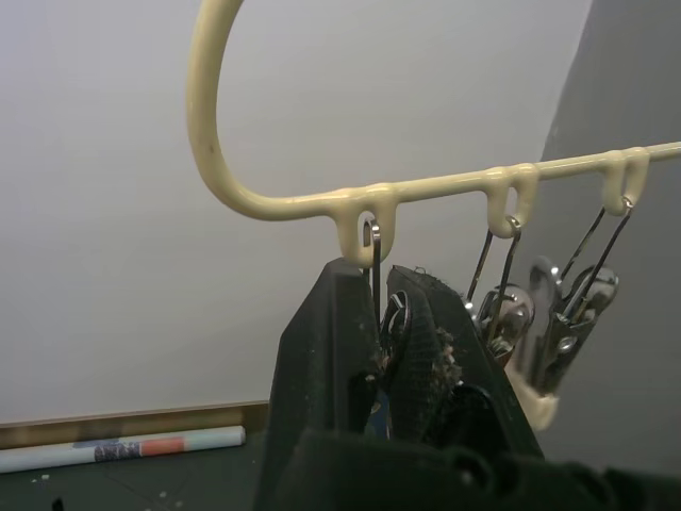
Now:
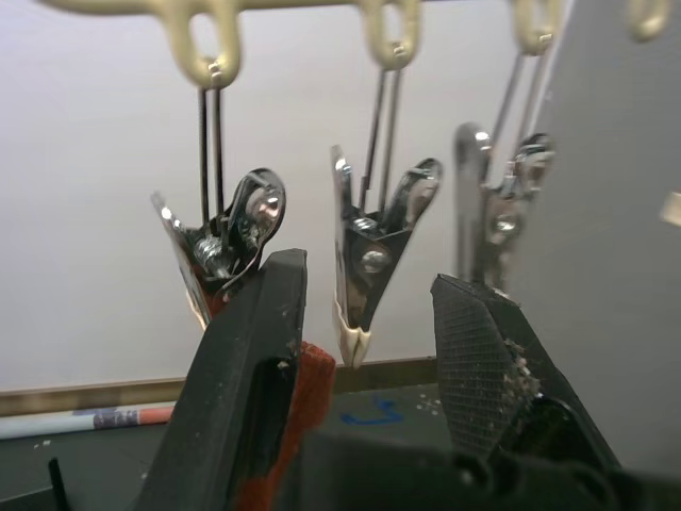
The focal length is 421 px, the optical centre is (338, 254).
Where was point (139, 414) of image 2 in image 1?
[142, 446]
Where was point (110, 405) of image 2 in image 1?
[111, 436]
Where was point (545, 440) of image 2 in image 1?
on the gripper
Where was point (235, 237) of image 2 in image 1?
moved
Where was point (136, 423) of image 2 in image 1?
[139, 455]
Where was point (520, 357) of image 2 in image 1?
on the gripper
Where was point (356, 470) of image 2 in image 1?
on the gripper
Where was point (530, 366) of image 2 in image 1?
on the gripper
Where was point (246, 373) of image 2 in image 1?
on the gripper
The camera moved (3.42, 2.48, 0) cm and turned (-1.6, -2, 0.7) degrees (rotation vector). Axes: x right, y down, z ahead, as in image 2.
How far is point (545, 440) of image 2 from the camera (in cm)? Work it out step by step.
Same point in image 1: it moves with the camera, so can't triangulate
Depth: about 6.3 cm
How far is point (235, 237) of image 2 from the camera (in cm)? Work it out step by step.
Same point in image 1: it moved, so can't triangulate
Depth: about 9.8 cm
